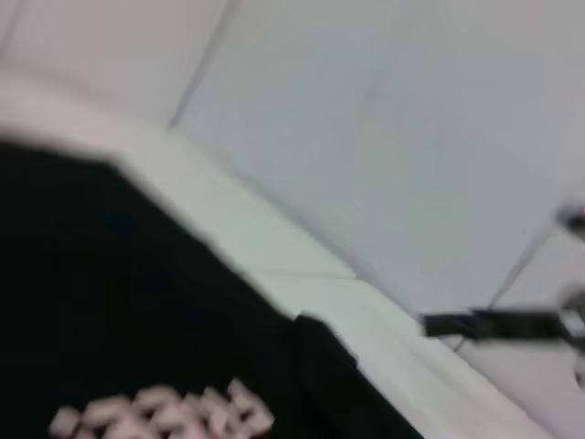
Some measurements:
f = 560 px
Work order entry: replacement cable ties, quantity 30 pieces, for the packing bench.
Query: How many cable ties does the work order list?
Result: The work order lists 30 pieces.
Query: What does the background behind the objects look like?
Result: The background is pale and plain, with large whitish-grey areas crossed by a few thin seam-like lines.
Query: Tell me how far into the scene point (107, 54) sits, measured from the camera. I need it in cm. Number only.
Result: 96.5
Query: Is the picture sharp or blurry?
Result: The picture is blurry, with soft edges throughout.
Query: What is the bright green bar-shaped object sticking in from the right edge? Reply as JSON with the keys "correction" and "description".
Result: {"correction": "The bar-shaped object at the right edge is not bright green; it is black or very dark.", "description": "a blurry dark bar, not clear enough to identify for certain"}
Query: depth of the spot at (110, 302)
I need it in cm. Number only.
Result: 42.9
